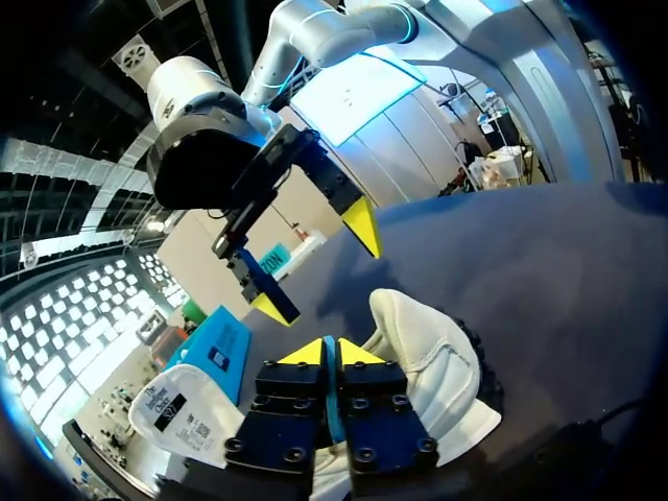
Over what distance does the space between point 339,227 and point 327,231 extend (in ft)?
0.436

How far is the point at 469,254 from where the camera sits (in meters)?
0.259

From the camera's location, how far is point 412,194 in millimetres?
2296

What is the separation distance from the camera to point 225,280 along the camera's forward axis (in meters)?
2.328

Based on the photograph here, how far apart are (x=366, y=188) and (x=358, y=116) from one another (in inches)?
30.18

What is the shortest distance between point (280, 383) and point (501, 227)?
1.050ft

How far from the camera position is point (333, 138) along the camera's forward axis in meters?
1.744

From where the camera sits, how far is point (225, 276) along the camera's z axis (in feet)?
7.602

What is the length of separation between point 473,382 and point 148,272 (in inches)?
281.16

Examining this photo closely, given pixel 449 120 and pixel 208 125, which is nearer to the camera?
pixel 208 125

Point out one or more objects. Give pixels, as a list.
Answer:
- insole [332, 381]

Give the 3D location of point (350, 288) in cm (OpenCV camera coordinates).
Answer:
(3.7, 6.7, 44.7)

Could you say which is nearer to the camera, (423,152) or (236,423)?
(236,423)

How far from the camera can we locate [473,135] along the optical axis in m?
1.927

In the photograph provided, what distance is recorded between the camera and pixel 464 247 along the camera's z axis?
27.7 cm

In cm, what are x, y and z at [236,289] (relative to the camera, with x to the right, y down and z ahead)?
(-111.0, 39.4, 237.1)

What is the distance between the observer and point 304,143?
139 mm

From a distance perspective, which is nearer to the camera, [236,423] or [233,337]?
[236,423]
